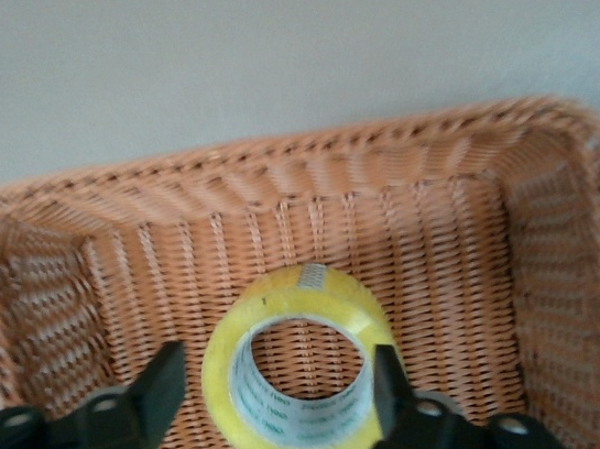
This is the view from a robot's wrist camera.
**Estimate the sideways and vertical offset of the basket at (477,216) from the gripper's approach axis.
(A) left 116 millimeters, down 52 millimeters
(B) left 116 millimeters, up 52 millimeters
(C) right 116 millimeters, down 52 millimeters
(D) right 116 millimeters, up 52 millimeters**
D

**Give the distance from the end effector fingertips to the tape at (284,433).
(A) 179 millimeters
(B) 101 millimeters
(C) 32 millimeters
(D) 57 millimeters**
B

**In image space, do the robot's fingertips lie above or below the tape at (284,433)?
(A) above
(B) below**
A

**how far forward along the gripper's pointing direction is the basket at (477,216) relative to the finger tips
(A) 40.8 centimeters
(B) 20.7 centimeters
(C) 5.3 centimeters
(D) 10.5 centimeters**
D

